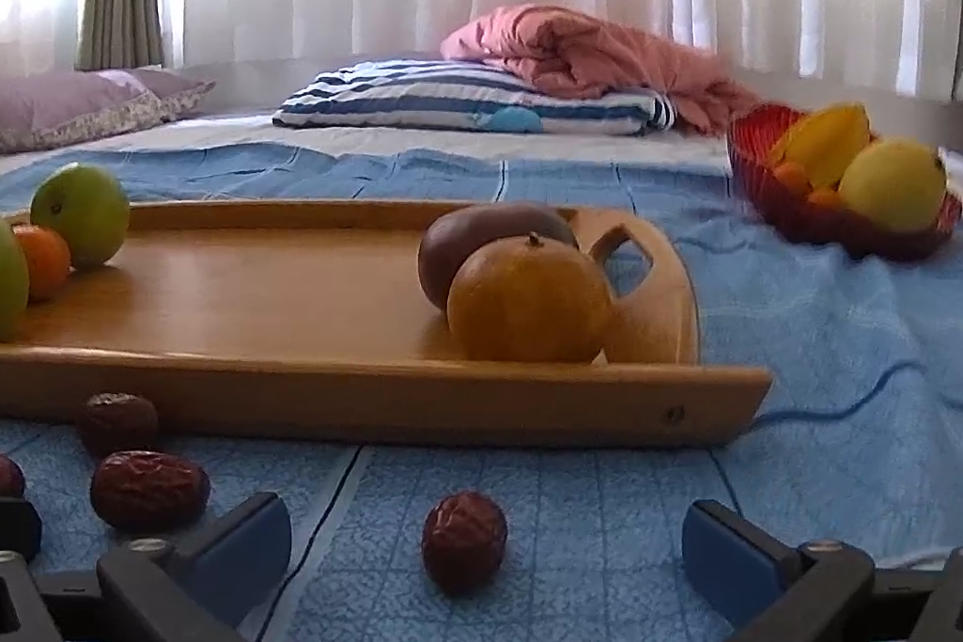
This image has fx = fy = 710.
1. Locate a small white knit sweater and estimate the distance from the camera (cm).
This image doesn't seem to have a small white knit sweater in it.
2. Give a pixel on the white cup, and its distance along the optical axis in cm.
I can't tell, because I don't see any white cup.
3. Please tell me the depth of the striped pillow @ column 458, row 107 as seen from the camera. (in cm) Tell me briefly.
115.8 cm or so.
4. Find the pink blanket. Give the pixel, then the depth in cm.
column 591, row 51, 114.3 cm
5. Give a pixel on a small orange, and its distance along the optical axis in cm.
column 44, row 261, 28.6 cm
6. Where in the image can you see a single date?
column 465, row 540
